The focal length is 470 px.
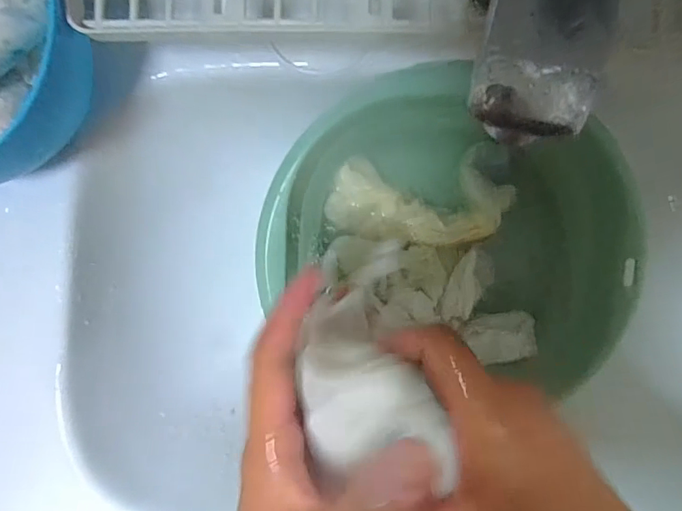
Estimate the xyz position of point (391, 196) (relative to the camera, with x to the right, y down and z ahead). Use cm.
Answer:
(3.9, -4.5, 35.7)

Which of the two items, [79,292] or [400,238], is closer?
[79,292]

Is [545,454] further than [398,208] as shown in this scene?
No

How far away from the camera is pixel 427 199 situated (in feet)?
1.174

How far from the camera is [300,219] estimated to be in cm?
33.7

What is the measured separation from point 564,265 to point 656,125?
117 millimetres

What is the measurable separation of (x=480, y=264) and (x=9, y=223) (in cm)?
33.7

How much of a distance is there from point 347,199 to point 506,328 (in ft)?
0.503

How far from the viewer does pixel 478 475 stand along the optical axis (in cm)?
17.4

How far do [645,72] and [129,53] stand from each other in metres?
0.335

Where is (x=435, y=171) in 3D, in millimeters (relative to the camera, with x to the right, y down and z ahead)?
(71, -63, 355)

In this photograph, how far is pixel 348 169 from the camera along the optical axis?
35.6 cm

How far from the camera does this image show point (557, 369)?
364mm

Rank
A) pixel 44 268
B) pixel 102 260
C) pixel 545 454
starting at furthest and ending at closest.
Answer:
pixel 44 268, pixel 102 260, pixel 545 454

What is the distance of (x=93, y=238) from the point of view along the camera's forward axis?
310 mm

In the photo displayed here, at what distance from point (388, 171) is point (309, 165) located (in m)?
0.073

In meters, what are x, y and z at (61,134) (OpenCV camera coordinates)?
(-0.159, -0.069, 0.269)

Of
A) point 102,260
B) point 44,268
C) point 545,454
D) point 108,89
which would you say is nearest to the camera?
point 545,454

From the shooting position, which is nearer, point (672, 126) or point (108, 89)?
point (108, 89)

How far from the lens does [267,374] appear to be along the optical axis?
0.207 metres

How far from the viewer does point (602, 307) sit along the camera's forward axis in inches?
13.09

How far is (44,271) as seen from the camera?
0.350 meters

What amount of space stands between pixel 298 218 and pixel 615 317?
229 millimetres
